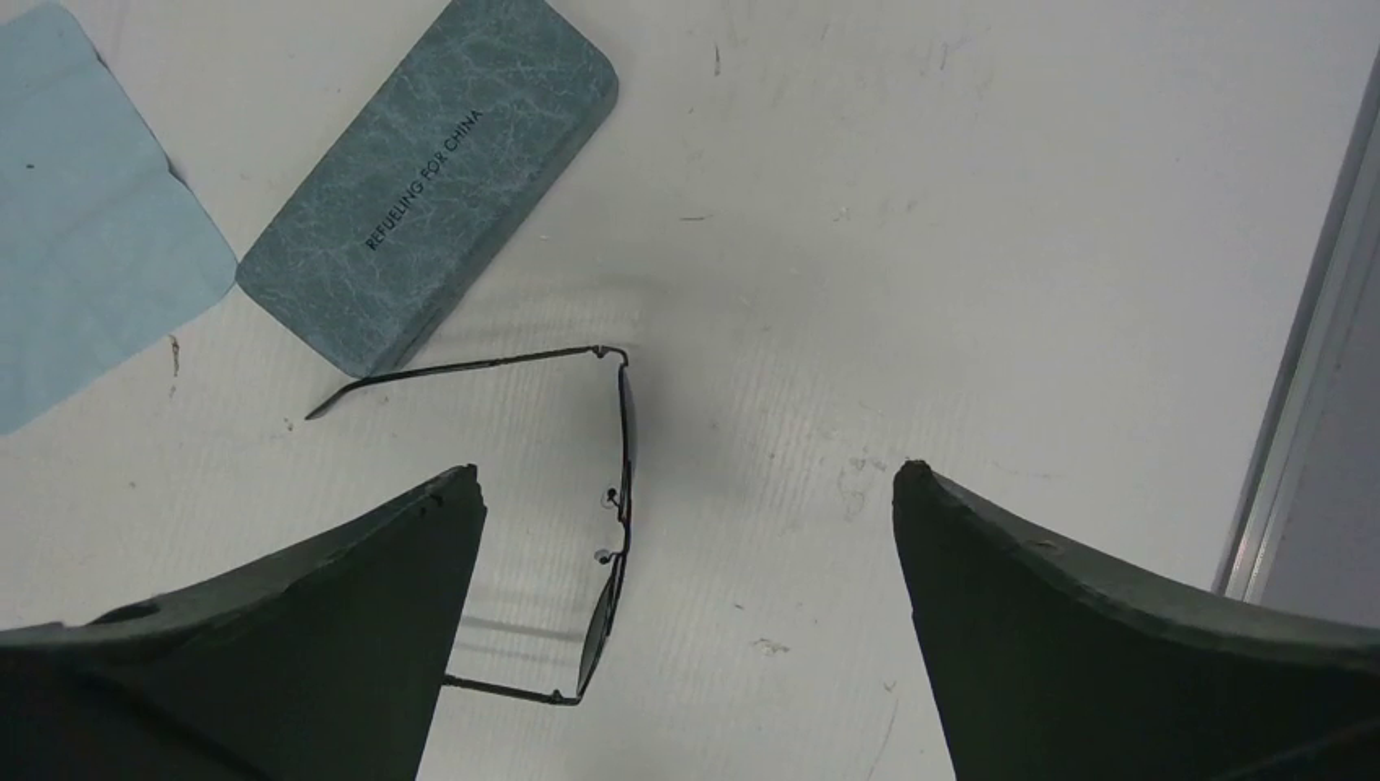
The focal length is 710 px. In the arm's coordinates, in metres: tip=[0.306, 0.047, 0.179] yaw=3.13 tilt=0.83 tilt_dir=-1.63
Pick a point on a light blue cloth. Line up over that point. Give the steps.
Light blue cloth: pixel (117, 259)
Going straight down, the gripper lands at: (670, 418)
Offset right in the image ≈ -0.234 m
Offset up in the image ≈ 0.070 m
Image right, in the arm's axes = (cos(yaw), sin(yaw)) = (cos(3.13), sin(3.13)) = (-1.000, 0.012)
Image up, in the arm's axes = (-sin(yaw), cos(yaw)) = (-0.012, -1.000)
Move = offset right × image right + offset up × image up = -0.234 × (-1.000, 0.012) + 0.070 × (-0.012, -1.000) = (0.233, -0.073) m
Target = tip + move = (0.306, 0.047) + (0.233, -0.073) = (0.539, -0.026) m
Distance to move = √(0.233² + (-0.073)²) = 0.244 m
Lined up already (within 0.02 m)? 0.244 ≥ 0.02, so no
